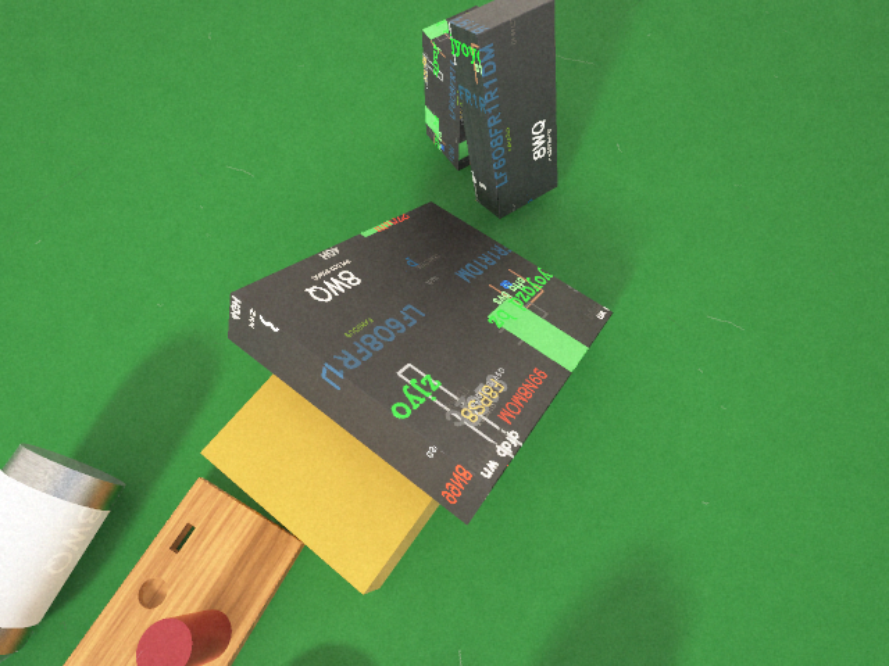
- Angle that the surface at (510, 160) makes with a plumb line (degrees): 19 deg
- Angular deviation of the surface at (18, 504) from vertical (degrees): 78 deg
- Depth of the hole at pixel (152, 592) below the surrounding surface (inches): 0.2 in
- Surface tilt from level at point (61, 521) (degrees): 55 deg
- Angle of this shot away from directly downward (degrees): 24 deg
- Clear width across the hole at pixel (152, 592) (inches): 0.6 in
